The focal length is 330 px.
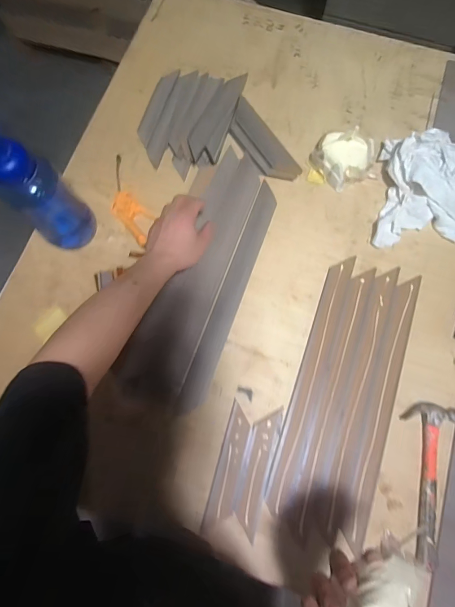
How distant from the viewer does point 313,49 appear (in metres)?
0.838

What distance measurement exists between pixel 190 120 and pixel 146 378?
21.98 inches

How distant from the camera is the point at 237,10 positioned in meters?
0.864

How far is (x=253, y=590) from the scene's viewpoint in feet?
2.256

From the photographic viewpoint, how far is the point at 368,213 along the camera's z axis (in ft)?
2.395

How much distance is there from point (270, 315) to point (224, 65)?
63.5cm

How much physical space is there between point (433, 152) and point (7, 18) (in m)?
2.182

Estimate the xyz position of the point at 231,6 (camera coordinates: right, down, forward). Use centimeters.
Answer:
(1.0, -77.6, 87.0)

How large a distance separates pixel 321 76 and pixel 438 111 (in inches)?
11.57

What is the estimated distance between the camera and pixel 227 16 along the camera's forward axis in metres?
0.861

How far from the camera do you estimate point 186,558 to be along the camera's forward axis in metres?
0.727

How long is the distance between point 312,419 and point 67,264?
22.99 inches

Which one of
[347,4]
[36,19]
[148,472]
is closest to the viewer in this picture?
[148,472]

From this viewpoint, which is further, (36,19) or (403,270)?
(36,19)

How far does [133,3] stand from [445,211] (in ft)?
5.152

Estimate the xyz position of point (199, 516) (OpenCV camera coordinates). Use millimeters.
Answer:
(-49, 375, 584)

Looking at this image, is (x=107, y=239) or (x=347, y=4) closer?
(x=107, y=239)

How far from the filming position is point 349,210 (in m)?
0.734

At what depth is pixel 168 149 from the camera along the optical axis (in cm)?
74.9

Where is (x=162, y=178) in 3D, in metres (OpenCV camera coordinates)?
(-0.146, -0.280, 0.746)

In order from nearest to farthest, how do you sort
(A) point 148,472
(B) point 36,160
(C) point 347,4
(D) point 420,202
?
(B) point 36,160 → (A) point 148,472 → (D) point 420,202 → (C) point 347,4

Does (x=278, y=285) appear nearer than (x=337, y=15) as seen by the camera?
Yes

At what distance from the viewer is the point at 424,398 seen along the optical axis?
636mm
